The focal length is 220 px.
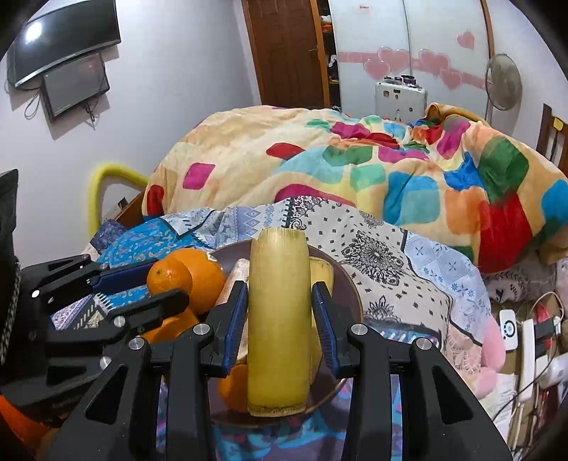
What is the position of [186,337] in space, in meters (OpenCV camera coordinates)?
(-0.034, 0.038, 0.070)

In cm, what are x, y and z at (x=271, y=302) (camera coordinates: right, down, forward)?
(-0.3, 3.4, 10.6)

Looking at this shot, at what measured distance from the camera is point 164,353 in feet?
0.216

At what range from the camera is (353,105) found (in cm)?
155.4

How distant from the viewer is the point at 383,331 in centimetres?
16.4

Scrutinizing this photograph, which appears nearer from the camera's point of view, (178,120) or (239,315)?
(239,315)

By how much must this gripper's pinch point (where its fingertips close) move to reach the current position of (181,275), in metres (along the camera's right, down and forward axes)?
(-0.063, -0.011, 0.003)

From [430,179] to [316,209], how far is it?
10.82 inches

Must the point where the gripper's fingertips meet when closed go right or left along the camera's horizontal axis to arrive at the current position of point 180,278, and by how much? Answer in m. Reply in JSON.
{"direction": "left", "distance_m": 0.063}

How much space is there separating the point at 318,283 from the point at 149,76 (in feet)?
5.668

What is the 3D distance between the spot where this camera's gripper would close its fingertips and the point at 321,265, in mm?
69

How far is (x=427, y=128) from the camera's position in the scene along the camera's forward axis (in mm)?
669

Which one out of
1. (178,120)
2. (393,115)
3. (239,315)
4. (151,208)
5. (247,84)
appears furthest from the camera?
(247,84)

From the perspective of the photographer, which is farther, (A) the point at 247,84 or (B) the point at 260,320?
(A) the point at 247,84

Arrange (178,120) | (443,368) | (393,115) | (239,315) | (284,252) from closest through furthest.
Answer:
(443,368) → (239,315) → (284,252) → (393,115) → (178,120)

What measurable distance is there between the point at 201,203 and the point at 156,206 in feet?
0.863

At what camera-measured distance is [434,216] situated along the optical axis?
1.067 ft

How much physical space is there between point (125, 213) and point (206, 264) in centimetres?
62.4

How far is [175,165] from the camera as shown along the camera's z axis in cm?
61.8

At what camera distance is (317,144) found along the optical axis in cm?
58.9

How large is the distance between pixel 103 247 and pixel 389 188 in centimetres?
73.4

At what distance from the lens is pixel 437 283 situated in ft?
0.948

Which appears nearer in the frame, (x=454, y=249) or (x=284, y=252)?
(x=284, y=252)

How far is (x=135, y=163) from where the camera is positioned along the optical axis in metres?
1.164

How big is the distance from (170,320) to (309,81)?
2620mm

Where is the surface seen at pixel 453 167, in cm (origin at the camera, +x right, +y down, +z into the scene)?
(48.3, -18.6, 43.8)

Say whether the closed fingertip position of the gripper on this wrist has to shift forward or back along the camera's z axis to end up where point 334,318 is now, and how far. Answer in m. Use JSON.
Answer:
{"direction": "back", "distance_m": 0.043}
